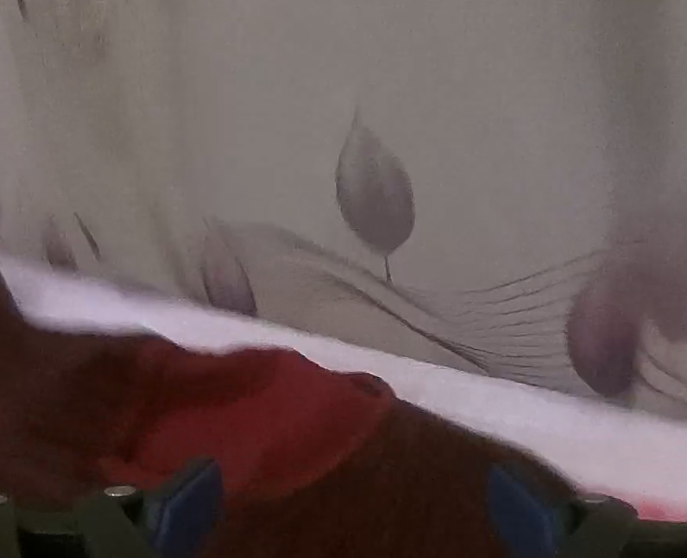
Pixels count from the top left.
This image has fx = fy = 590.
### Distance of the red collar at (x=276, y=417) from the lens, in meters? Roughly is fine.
0.33

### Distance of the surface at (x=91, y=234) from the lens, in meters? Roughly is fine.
0.54

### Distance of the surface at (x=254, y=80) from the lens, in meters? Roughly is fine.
0.38

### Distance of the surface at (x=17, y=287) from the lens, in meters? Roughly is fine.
0.61

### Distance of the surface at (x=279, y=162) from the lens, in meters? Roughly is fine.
0.40

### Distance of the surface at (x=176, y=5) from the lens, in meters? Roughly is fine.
0.37

